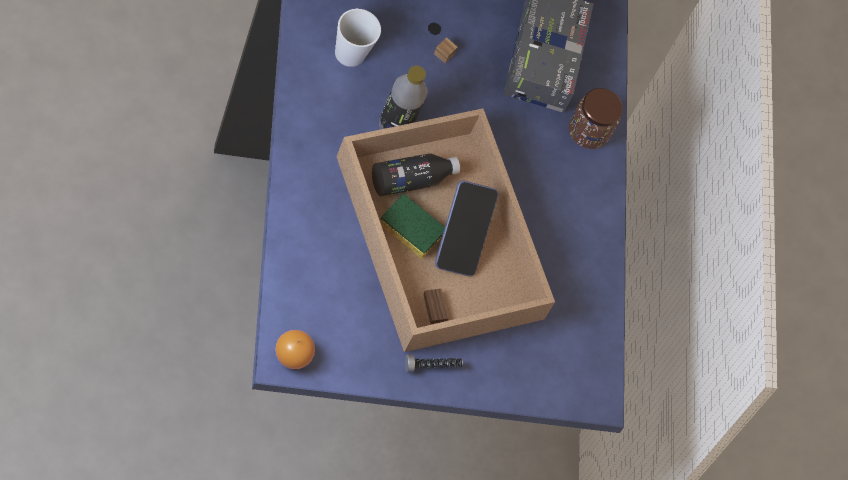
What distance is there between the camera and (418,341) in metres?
4.470

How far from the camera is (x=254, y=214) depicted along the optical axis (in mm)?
5596

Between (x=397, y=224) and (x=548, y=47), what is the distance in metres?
0.446

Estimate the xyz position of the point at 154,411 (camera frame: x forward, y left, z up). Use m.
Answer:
(5.362, 0.544, -0.346)

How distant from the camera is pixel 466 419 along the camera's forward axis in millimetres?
5497

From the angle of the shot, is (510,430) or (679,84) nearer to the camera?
(679,84)

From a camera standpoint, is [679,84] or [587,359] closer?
[587,359]

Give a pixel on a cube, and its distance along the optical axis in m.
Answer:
[445, 50], 4.735 m

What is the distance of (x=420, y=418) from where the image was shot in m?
5.477

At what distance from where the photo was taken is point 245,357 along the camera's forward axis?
545.3cm

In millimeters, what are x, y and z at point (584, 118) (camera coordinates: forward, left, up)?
(4671, -282, 214)

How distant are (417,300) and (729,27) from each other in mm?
791

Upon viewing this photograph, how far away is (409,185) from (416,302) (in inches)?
8.11

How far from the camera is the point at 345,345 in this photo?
4480mm

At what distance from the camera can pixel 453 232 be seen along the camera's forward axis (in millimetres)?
4548

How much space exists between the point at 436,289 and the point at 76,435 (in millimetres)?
1092

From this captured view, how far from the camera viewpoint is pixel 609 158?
4.743 metres

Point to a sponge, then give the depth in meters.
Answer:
[412, 225], 4.569 meters

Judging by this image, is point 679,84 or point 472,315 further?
point 679,84
